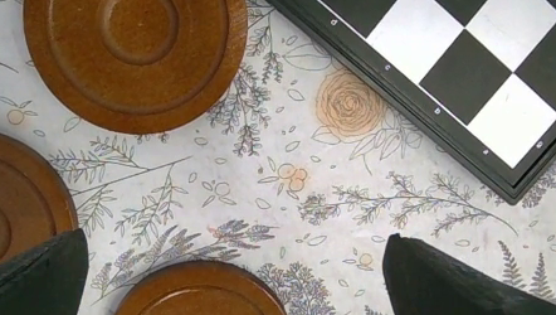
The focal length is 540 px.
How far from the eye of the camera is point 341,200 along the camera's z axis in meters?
0.310

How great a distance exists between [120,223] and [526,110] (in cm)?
22.6

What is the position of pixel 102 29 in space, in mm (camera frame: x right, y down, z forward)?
(-88, -64, 267)

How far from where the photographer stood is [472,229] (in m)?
0.324

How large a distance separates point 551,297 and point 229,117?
0.751ft

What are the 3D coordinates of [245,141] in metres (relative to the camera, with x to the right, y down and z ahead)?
(-0.018, -0.008, 0.296)

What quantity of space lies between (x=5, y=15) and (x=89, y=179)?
9.3 centimetres

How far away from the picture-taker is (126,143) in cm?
28.8

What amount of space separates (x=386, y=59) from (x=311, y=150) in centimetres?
6.3

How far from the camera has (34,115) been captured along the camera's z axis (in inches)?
10.97

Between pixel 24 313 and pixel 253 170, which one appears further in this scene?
pixel 253 170

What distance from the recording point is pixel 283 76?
291mm

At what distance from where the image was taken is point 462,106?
286 mm

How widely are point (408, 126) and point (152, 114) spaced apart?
0.140 m

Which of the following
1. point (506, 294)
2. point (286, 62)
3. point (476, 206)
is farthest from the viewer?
point (476, 206)

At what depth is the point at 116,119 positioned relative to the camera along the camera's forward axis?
274mm

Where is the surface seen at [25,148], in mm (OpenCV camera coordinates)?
(-133, -5, 277)

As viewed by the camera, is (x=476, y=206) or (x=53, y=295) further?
(x=476, y=206)

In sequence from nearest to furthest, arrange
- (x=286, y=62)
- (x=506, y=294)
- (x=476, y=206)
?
1. (x=506, y=294)
2. (x=286, y=62)
3. (x=476, y=206)

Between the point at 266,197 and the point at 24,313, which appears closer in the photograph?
the point at 24,313

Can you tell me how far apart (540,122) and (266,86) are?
145mm

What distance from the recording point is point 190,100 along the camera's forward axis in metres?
0.278

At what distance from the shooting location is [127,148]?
289 mm
